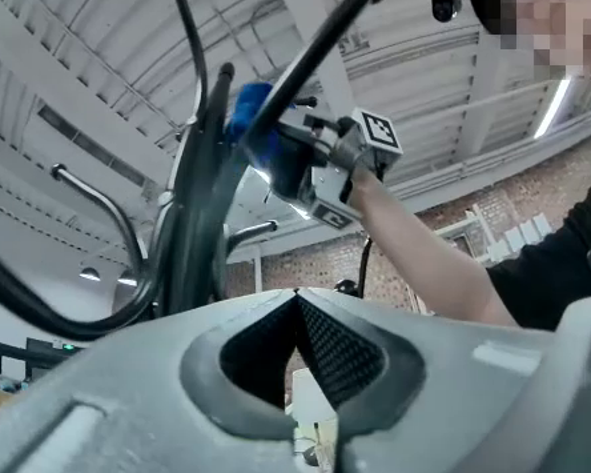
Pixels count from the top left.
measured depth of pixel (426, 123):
1893mm
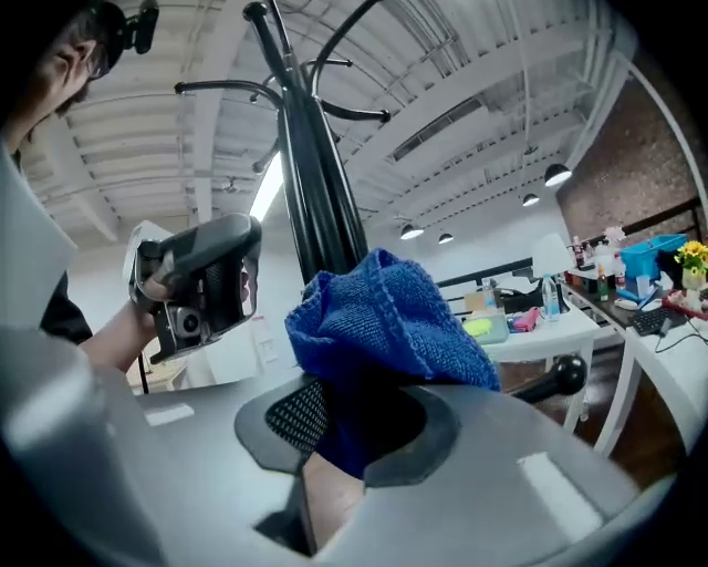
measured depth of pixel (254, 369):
2269mm
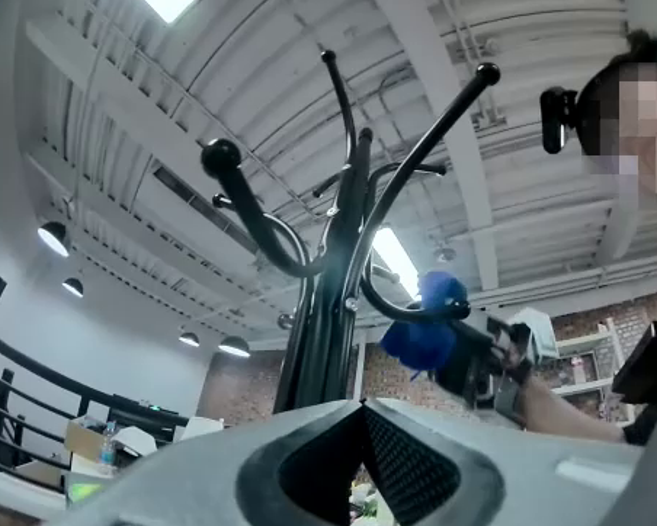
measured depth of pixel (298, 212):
2347mm
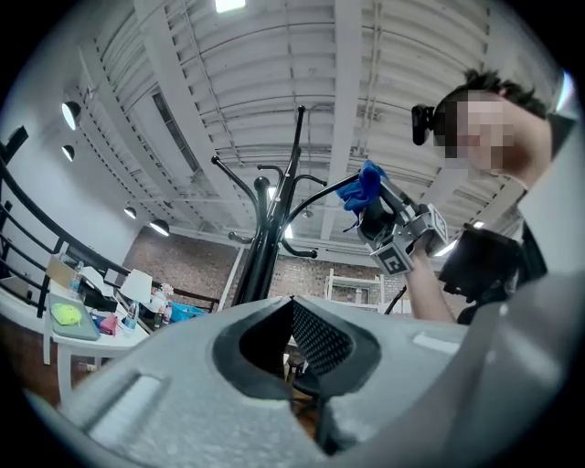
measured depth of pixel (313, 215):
2828mm
